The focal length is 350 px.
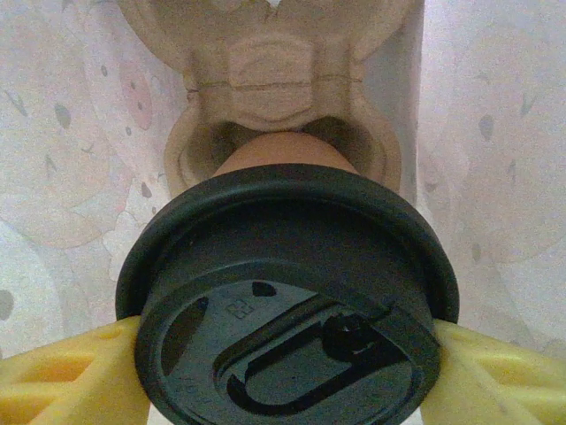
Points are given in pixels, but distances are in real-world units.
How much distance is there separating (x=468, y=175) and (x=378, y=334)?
153 mm

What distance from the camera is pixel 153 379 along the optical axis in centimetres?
8.0

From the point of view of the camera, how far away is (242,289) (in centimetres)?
6.9

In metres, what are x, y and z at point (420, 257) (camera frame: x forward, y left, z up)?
(0.082, -0.033, -0.011)

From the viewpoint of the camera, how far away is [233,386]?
8.2cm

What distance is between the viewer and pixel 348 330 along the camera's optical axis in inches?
2.89

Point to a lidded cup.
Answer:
(281, 153)

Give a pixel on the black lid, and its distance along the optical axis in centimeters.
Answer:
[266, 230], 7.1 centimeters

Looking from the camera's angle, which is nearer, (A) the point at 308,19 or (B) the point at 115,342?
(B) the point at 115,342

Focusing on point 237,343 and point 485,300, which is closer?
point 237,343

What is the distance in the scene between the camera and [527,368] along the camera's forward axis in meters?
0.070

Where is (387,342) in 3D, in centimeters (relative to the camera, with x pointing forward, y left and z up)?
(7.3, -2.2, -2.7)

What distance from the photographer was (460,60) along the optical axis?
0.538 feet

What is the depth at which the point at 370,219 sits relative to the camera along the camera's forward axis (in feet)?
0.258

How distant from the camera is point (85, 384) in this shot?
2.40 inches

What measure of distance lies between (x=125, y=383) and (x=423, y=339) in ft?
0.208

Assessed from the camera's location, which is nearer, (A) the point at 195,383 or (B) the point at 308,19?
(A) the point at 195,383

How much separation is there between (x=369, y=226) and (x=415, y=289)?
1.7cm

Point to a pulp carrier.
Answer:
(266,72)

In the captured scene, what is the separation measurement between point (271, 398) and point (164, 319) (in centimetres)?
3.4
